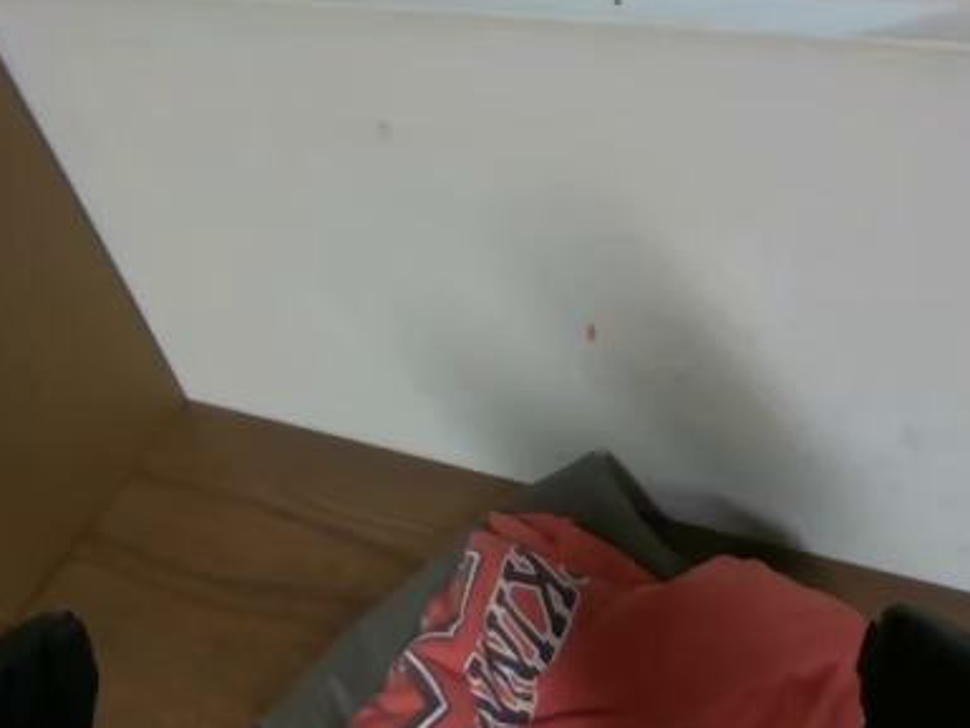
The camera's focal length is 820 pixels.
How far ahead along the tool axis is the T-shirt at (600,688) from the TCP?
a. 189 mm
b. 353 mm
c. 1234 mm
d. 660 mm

a. 189 mm

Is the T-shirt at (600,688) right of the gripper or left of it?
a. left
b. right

b. right

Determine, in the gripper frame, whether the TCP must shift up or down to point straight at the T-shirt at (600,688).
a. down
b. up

a. down

